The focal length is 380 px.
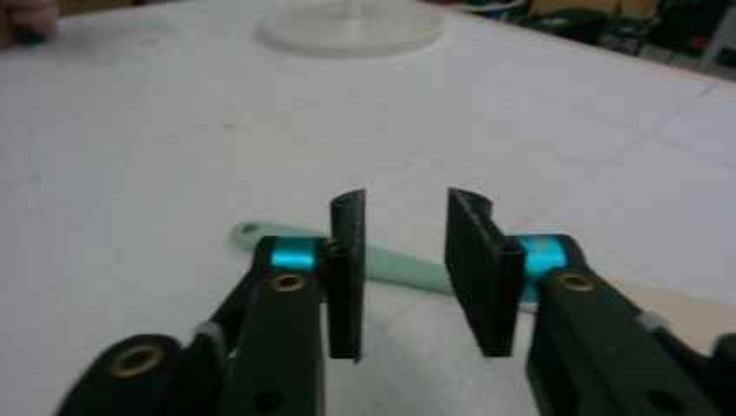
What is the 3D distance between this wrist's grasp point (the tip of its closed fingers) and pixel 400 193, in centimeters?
8.9

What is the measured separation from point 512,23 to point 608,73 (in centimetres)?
273.8

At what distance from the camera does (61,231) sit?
0.591 feet

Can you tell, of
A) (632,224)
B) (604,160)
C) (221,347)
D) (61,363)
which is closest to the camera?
(221,347)

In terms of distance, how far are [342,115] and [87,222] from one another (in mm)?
164

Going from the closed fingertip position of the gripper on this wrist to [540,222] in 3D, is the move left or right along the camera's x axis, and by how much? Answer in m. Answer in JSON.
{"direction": "right", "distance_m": 0.075}

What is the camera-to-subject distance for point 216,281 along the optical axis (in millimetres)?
155

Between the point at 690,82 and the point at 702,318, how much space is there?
0.887ft

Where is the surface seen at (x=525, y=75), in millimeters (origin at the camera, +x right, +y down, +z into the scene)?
(137, -115, 326)

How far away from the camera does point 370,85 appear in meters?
0.31

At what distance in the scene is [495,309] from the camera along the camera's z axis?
2.81 inches

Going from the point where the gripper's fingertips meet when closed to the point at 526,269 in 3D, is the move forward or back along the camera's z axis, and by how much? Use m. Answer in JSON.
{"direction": "back", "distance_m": 0.040}

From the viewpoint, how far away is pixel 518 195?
0.20 m

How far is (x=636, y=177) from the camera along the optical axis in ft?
0.69

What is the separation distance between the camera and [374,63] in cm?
34.9

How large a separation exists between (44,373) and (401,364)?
0.12 meters

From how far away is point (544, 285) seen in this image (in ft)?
0.22

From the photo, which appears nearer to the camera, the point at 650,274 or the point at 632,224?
the point at 650,274

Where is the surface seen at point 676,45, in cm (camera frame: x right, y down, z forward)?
(181.5, -95.2, 220.4)

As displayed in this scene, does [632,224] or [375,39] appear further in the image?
[375,39]

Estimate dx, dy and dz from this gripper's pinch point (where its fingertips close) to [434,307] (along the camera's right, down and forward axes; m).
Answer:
(0.017, 0.031, 0.030)

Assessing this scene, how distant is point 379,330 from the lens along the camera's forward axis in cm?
13.6

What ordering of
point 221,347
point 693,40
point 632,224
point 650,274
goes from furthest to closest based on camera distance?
point 693,40 > point 632,224 > point 650,274 > point 221,347

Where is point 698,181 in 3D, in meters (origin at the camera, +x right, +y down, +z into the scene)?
(0.184, -0.015, 0.208)

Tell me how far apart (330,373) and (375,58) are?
1.006ft

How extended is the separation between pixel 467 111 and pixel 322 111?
4.16 inches

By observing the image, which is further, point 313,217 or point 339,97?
point 339,97
